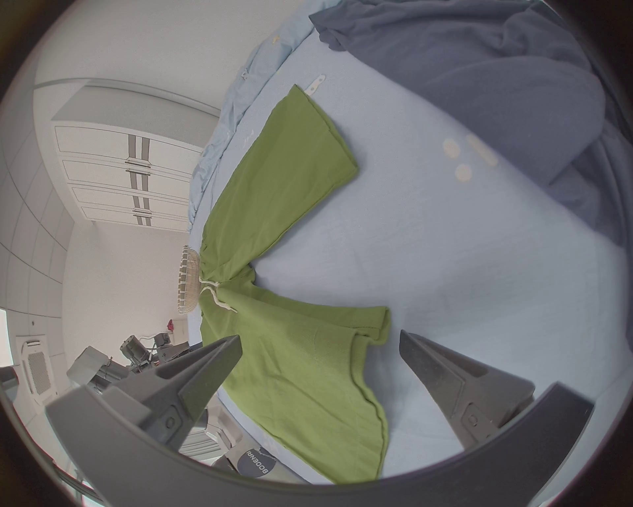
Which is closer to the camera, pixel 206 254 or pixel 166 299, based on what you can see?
pixel 206 254

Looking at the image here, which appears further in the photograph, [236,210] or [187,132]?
[187,132]

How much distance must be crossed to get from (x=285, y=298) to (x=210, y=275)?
0.262m

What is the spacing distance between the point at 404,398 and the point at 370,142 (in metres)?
0.192

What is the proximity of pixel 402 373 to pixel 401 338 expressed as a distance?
0.028 meters

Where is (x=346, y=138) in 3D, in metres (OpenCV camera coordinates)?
(0.029, -0.110, 0.143)

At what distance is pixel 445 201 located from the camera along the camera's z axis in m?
0.083

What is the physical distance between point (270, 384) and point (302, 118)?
1.120ft

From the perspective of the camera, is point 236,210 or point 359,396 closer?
point 359,396

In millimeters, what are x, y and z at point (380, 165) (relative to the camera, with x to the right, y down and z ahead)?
(48, -67, 116)

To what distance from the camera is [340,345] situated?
0.296 feet

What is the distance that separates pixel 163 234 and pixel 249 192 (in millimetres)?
2581

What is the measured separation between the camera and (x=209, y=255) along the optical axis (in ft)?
1.237

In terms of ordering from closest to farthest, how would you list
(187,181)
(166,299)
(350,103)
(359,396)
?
(359,396)
(350,103)
(187,181)
(166,299)

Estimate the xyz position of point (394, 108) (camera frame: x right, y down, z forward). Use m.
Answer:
(0.066, -0.121, 0.108)

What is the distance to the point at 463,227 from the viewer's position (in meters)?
0.076

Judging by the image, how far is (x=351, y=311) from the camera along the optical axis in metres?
0.116

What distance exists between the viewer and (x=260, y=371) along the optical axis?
0.184 metres

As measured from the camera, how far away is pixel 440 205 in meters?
0.085

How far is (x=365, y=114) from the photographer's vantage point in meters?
0.129

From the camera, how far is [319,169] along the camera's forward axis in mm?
147

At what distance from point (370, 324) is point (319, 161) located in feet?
0.476

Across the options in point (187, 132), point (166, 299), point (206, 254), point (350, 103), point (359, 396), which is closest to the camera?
point (359, 396)
